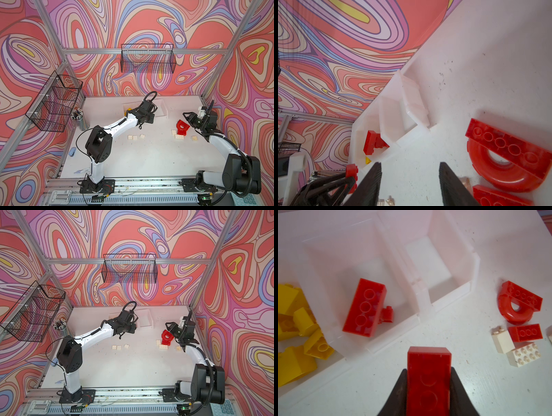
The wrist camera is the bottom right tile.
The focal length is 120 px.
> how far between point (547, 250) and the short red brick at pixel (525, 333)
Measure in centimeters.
roughly 27.6 centimeters
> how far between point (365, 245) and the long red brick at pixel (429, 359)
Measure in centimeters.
roughly 21.5 centimeters
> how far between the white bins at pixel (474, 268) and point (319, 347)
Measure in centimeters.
roughly 28.6 centimeters
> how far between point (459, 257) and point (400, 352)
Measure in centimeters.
roughly 20.7 centimeters
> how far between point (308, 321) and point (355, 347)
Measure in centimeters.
roughly 9.0 centimeters
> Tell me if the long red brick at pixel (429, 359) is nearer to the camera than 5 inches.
yes
